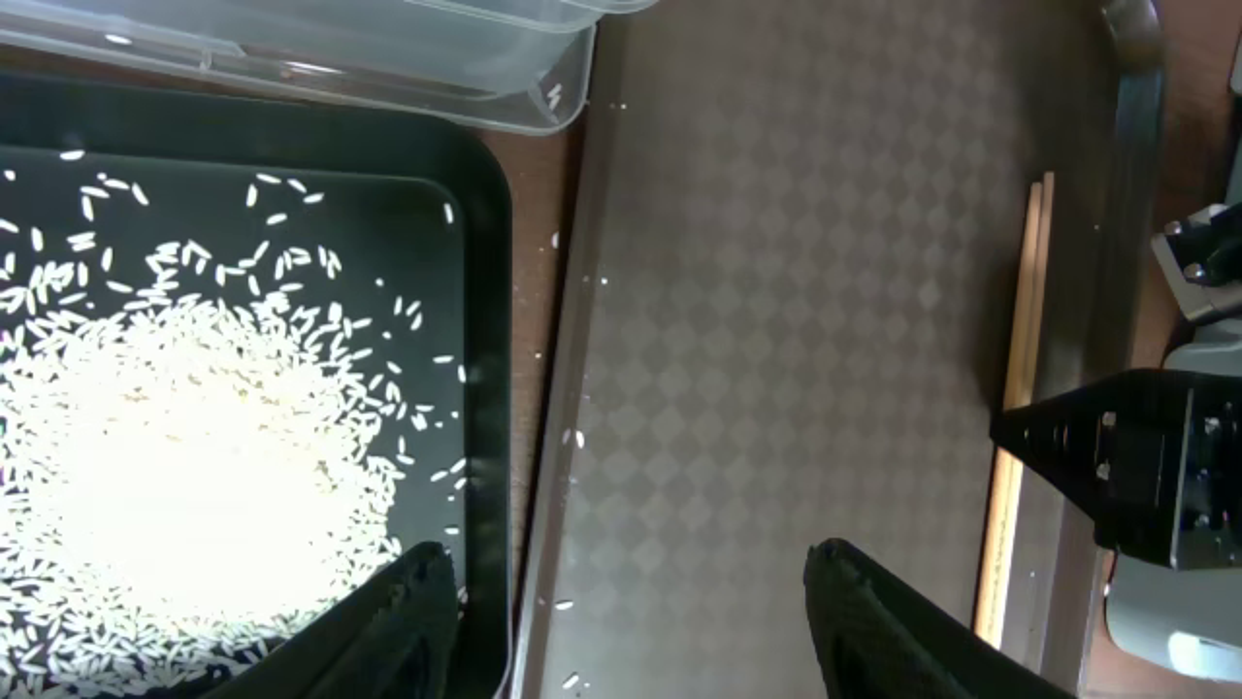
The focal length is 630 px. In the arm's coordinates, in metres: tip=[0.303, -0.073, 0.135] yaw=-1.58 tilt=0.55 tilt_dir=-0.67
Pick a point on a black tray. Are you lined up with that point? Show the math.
Black tray: pixel (394, 164)
Where the gripper would land: (488, 435)
Error right in the image: about -0.031 m
Error up in the image: about 0.092 m
Image right, in the arm's axes = (cos(yaw), sin(yaw)) = (cos(-1.58), sin(-1.58)) = (-0.009, -1.000)
Image up, in the arm's axes = (-sin(yaw), cos(yaw)) = (1.000, -0.009)
Move = error right * image right + error up * image up = -0.031 * (-0.009, -1.000) + 0.092 * (1.000, -0.009) = (0.092, 0.030) m
Target = tip + move = (0.303, -0.073) + (0.092, 0.030) = (0.395, -0.043) m
Length of the move = sqrt(0.092^2 + 0.030^2) = 0.097 m
Lined up (within 0.02 m)? 0.097 >= 0.02, so no
